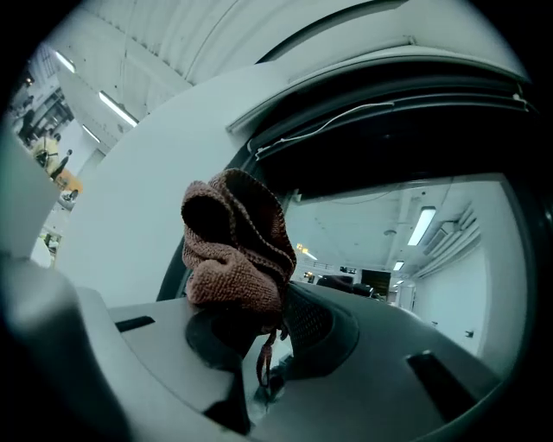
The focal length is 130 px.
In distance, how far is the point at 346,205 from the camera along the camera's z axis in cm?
202.3

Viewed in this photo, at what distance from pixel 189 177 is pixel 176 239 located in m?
0.144

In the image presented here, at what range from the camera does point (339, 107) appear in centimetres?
19.1

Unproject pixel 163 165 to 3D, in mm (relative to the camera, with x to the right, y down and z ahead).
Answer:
(-243, -115, 217)

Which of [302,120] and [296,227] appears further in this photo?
[296,227]

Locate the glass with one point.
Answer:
(416,258)

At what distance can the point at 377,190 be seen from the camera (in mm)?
330

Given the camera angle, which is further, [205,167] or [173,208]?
[205,167]

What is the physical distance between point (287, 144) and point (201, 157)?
212 mm

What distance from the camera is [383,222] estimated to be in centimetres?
194.3

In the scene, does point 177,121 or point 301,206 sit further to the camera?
point 301,206

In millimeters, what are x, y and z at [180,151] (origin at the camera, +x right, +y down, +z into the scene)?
(-222, -155, 240)

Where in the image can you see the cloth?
(238,251)

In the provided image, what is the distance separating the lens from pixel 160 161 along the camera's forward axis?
0.210 metres

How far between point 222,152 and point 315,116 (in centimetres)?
25.3

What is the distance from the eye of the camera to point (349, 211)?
2.091 metres

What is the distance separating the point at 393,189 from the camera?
11.68 inches

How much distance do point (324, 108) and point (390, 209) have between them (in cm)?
219.9

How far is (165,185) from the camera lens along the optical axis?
223mm
